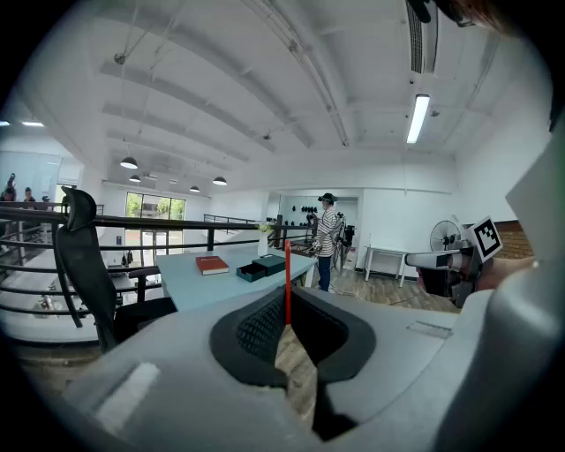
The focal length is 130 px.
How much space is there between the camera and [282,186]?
14.984 feet

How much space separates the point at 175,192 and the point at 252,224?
6.424 metres

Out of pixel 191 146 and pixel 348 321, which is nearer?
pixel 348 321

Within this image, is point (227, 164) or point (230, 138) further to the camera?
point (227, 164)

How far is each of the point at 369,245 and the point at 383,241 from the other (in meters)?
0.380

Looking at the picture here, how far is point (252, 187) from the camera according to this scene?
536.2 cm

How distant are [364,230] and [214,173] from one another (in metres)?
7.012

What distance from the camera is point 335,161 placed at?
143.32 inches

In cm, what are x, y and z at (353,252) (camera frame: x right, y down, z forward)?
(184.6, 77.2, 329.0)

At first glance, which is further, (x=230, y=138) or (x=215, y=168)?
(x=215, y=168)

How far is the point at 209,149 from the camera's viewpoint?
4279 mm

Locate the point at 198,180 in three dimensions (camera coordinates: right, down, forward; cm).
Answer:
(-463.9, -230.3, 625.9)

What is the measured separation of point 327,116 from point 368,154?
1.565 m

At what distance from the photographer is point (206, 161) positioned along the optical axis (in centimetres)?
497.3

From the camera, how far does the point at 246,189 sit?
5588mm

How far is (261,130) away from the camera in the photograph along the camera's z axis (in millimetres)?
3578

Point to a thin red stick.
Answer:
(288, 274)

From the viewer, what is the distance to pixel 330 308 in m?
0.069
